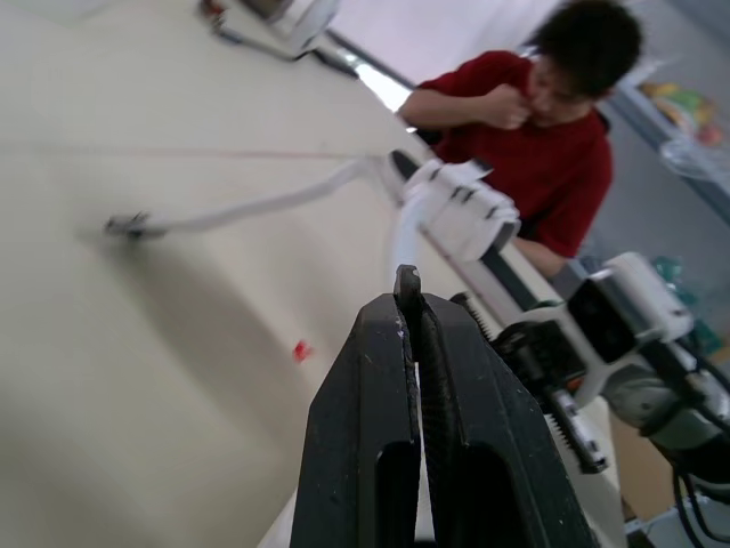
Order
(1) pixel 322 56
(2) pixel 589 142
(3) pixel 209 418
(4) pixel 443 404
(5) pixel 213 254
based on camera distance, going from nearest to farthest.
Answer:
(4) pixel 443 404
(3) pixel 209 418
(5) pixel 213 254
(1) pixel 322 56
(2) pixel 589 142

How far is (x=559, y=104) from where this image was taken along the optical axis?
2.975 feet

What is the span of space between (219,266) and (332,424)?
168mm

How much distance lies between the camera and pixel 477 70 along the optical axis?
104.6 cm

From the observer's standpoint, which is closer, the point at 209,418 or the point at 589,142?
the point at 209,418

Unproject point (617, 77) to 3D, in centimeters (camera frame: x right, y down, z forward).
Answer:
(48.5, -37.9, 84.9)

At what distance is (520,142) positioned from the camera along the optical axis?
1008 millimetres

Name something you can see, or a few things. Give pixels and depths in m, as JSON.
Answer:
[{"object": "red shirt", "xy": [537, 147], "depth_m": 1.000}]

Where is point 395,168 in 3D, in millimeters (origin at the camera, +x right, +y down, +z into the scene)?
(31, -110, 463)

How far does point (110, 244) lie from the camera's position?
179mm

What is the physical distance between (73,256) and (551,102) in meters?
0.955

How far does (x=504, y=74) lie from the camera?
101.4 centimetres

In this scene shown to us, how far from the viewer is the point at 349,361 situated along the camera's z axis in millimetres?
73

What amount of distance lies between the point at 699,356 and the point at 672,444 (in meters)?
0.082

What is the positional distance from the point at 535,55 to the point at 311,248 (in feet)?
2.738

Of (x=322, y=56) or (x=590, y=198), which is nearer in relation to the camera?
(x=322, y=56)

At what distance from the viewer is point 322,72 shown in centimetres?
59.5

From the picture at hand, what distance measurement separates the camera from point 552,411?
237mm
